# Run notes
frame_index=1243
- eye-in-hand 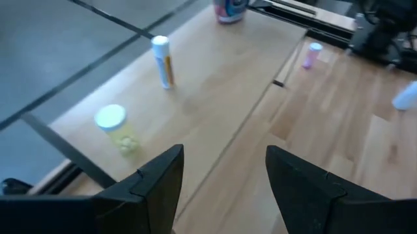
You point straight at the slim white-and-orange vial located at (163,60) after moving 6.7 centimetres to the left and 3.4 centimetres up.
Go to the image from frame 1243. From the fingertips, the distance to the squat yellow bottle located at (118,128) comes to 12.7 centimetres.
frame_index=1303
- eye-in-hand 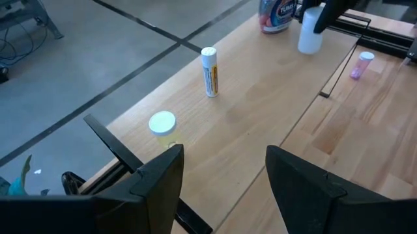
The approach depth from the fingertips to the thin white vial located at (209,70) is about 17.4 centimetres.
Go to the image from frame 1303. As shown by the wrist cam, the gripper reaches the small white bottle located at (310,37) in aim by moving up.
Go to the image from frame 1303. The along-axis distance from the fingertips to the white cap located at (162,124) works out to 9.5 centimetres.
